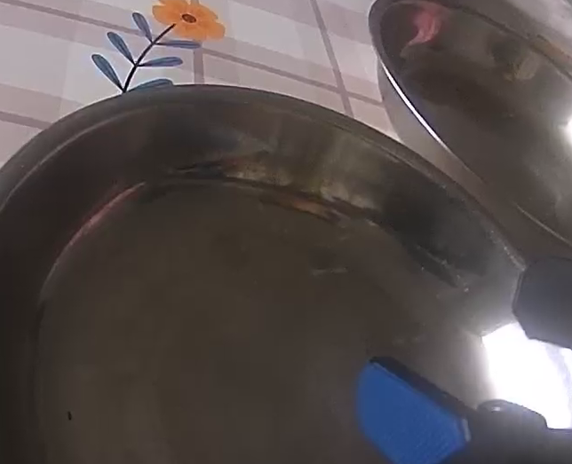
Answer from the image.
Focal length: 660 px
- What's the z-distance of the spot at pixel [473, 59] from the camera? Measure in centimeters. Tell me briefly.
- Roughly 37.9cm from the viewpoint.
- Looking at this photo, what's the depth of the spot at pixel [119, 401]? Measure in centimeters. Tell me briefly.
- Approximately 15.5cm.
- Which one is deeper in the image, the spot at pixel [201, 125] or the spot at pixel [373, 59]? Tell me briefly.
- The spot at pixel [373, 59], by depth.
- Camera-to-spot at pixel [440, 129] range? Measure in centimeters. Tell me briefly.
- Around 33.7cm.
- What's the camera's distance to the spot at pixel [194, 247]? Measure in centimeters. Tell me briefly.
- 19.2cm.
